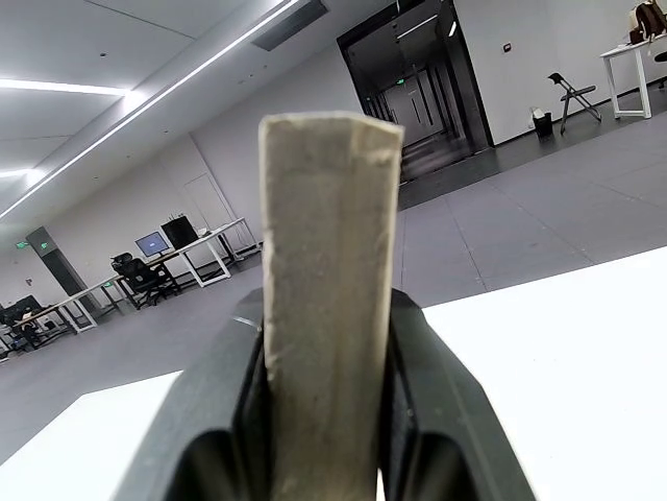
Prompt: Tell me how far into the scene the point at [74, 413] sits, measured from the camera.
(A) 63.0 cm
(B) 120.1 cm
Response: (A) 63.0 cm

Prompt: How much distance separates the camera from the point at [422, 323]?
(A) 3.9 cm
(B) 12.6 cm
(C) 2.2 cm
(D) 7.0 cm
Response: (D) 7.0 cm

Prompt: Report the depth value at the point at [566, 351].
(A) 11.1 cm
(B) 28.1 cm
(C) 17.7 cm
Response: (B) 28.1 cm

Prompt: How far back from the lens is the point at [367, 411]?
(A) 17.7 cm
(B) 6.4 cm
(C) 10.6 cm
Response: (B) 6.4 cm

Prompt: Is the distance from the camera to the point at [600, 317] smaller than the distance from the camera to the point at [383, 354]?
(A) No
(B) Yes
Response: (A) No

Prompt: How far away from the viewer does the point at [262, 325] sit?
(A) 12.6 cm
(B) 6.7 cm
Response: (B) 6.7 cm

